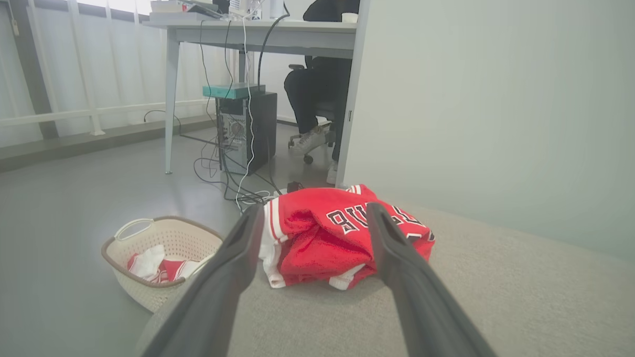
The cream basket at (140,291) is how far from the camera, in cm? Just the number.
61
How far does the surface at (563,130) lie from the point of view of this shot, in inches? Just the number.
26
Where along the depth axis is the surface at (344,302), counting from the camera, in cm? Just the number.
30
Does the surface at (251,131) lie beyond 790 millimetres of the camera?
Yes.
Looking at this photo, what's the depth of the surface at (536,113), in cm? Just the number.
67
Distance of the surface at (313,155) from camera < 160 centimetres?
No.
